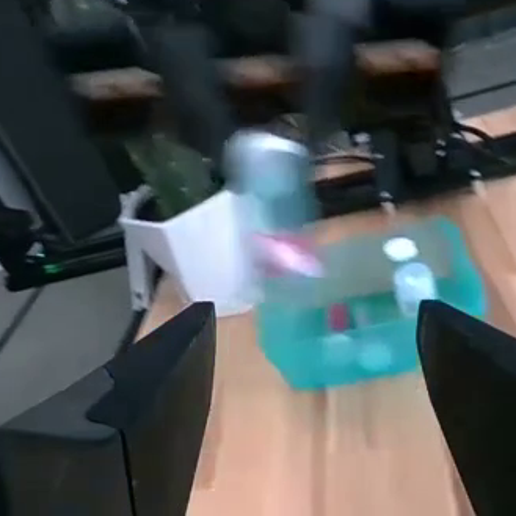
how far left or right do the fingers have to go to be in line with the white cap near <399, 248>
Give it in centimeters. Right by 10.0 cm.
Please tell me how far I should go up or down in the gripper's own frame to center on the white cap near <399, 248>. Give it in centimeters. Down by 11.8 cm.
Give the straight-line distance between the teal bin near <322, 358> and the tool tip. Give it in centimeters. 31.7 cm.
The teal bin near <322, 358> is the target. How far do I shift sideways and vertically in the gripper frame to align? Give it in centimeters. Right by 2.7 cm, down by 18.5 cm.
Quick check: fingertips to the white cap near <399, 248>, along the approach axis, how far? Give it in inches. 13.0 in.
